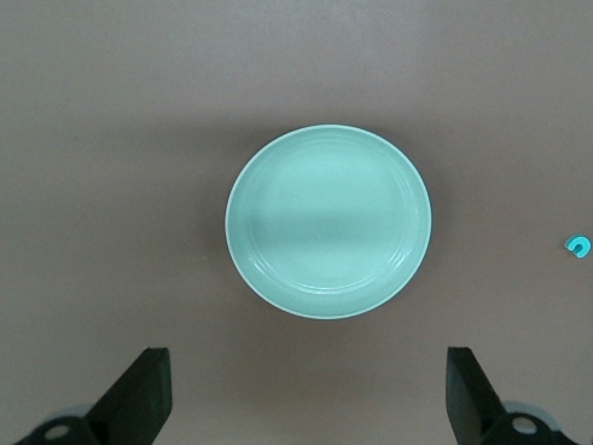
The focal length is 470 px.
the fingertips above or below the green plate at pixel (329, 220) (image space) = below
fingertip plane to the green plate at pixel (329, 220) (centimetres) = 31
